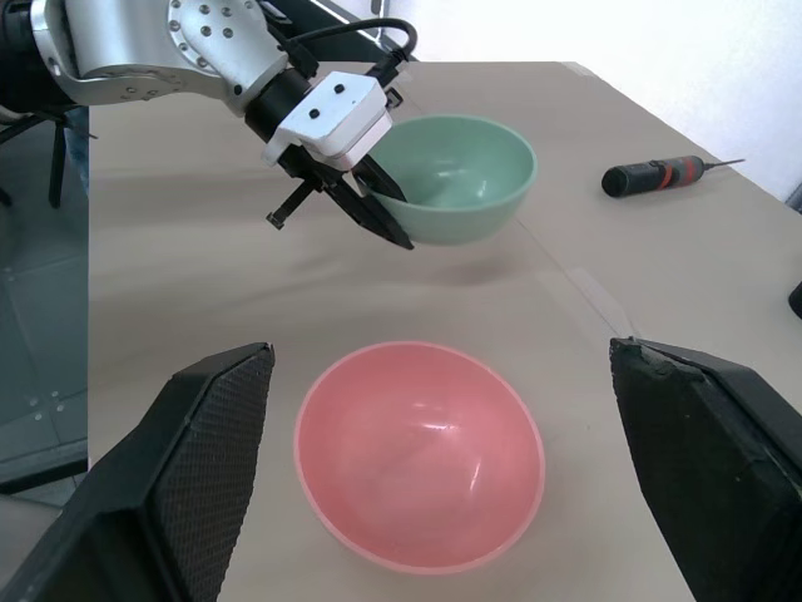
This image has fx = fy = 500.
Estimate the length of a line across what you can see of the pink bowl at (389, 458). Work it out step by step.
True size ≈ 13.1 cm
Edges: (295, 458), (543, 458)
Size in pixels = 543 - 295 = 248 px
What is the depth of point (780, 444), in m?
0.061
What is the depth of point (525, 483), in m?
0.265
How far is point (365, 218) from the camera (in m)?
0.341
